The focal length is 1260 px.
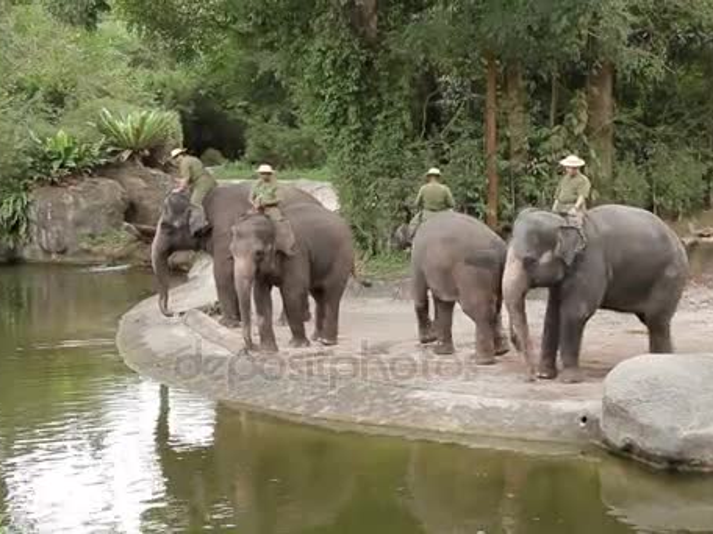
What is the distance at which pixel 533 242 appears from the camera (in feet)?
40.5

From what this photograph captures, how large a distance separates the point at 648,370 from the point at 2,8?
32.4m

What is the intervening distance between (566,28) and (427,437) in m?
7.52

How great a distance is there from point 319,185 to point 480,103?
6391 mm

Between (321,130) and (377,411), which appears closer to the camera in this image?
(377,411)

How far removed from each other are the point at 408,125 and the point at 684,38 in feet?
15.3

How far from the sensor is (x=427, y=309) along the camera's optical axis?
14.7 metres

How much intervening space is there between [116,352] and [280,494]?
715cm

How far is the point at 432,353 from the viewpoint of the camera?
14.4m

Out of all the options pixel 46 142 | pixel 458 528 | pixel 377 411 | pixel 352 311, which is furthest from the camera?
pixel 46 142

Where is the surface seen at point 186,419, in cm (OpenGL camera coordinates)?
(-179, -161, -1323)

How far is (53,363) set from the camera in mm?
16550

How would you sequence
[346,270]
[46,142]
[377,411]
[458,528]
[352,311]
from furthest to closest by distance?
[46,142]
[352,311]
[346,270]
[377,411]
[458,528]

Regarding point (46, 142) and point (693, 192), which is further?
point (46, 142)

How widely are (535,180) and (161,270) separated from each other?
650 centimetres

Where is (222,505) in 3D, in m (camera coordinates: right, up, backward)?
(-1.10, -1.96, -10.28)

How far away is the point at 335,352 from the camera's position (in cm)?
1485

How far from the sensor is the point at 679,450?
10.7 metres

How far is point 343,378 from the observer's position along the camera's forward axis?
528 inches

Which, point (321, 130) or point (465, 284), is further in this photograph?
point (321, 130)

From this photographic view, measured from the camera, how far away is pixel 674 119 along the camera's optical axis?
2101cm

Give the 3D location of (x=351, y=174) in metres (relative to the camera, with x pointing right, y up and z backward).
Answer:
(-0.09, 1.54, -20.77)

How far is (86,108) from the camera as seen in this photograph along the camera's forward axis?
112ft
